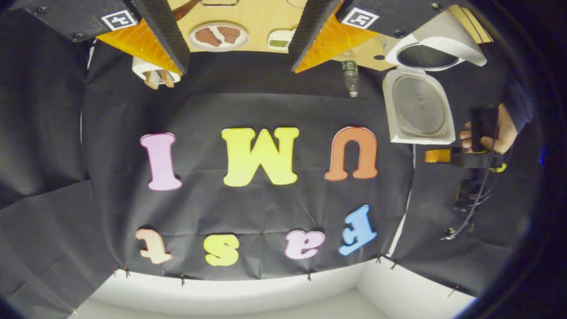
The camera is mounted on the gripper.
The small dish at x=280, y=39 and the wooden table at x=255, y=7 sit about 0.212 m from each other.
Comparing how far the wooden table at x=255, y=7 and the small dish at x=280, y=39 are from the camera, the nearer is the wooden table.
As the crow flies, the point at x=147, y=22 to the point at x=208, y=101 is 0.828 m.
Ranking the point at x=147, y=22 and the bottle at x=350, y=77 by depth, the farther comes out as the bottle at x=350, y=77.
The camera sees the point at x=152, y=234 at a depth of 0.933 m.
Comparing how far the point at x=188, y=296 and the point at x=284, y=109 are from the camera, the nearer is the point at x=284, y=109.
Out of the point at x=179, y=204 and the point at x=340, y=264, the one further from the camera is the point at x=340, y=264.
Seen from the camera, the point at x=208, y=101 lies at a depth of 0.816 m.
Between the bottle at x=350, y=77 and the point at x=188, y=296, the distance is 2.319 m.
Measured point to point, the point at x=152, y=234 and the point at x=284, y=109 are 1.097 m apart.
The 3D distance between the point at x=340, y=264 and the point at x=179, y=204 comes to 1.186 m.
